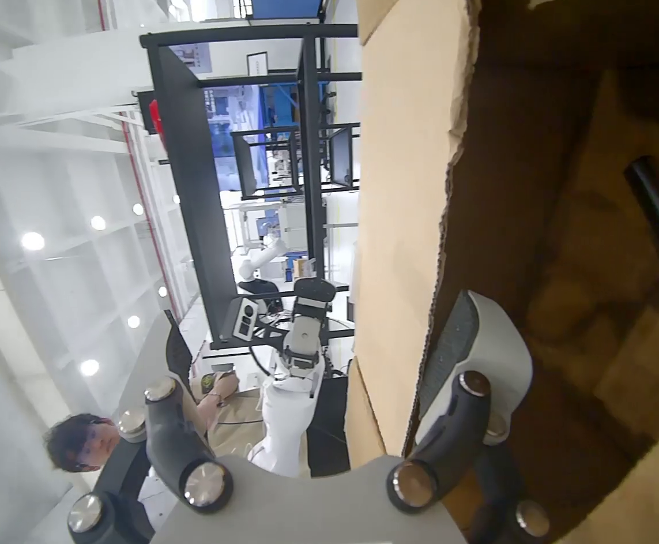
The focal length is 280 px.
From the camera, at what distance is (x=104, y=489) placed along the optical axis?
0.06 metres

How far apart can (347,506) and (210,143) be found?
1023 mm

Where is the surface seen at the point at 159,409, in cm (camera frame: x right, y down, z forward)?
(-4.6, 3.8, 7.2)

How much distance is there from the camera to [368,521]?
5.5 centimetres

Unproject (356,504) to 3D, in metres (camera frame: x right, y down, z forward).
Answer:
(0.006, 0.050, 0.056)

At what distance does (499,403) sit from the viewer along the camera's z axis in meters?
0.07

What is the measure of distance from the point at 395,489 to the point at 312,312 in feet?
1.11

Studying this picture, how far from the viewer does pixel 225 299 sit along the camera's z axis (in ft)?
2.86

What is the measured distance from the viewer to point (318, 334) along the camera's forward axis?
0.39 m

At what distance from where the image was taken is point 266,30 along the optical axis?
1.883 feet

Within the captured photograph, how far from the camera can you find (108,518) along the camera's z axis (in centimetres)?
5.6

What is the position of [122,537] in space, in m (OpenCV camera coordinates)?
(-0.047, 0.061, 0.056)

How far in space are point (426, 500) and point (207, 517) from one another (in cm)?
4.6

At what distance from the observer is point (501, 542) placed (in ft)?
0.20

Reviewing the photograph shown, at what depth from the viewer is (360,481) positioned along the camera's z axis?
59 mm
